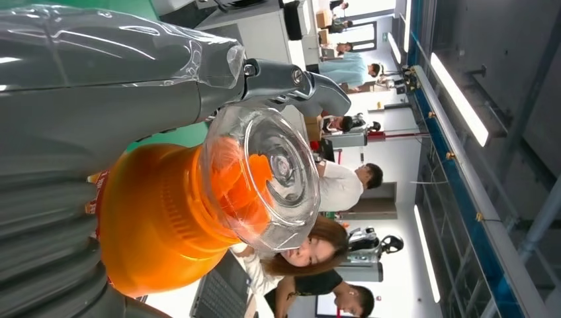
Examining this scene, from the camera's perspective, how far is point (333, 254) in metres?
1.037

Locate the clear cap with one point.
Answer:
(272,175)

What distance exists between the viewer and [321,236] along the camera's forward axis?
1.032 meters

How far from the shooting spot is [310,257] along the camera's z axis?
1.040 m
